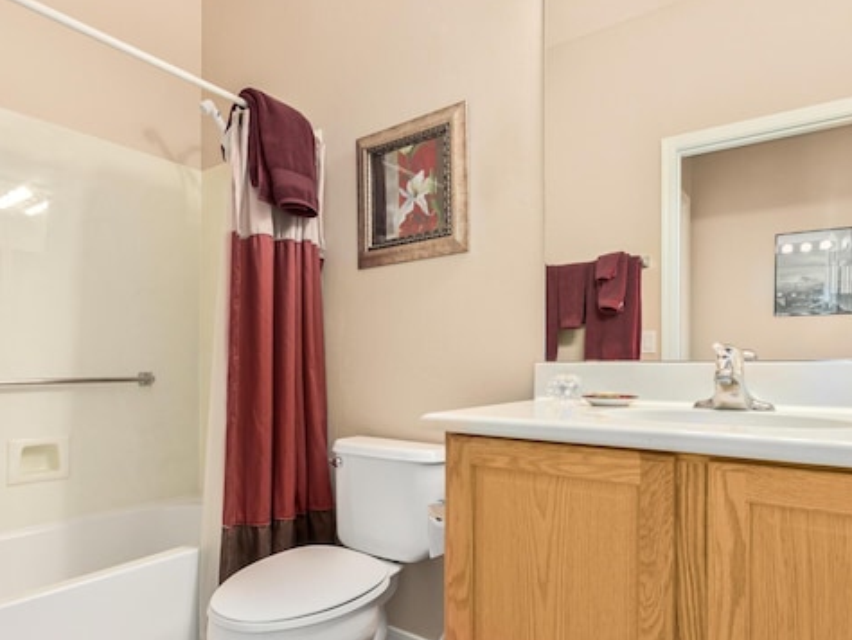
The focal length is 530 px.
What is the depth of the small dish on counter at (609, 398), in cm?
125.2
